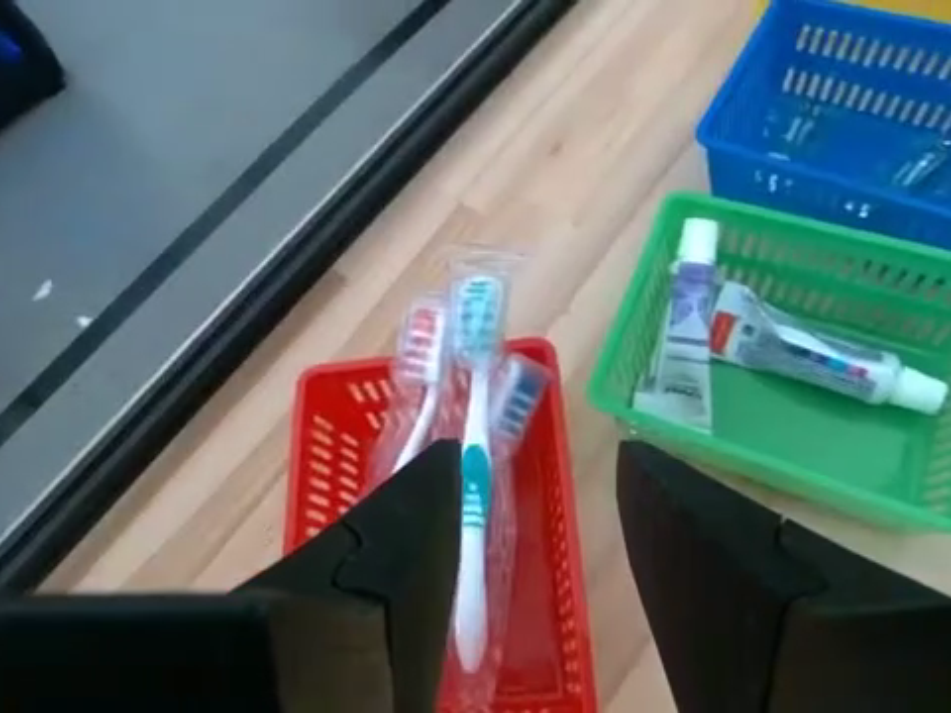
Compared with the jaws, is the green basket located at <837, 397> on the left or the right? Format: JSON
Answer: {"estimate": "right"}
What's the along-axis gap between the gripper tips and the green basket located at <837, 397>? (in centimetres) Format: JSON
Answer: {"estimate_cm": 17.3}
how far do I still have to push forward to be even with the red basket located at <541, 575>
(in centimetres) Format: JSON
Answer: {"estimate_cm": 13.3}
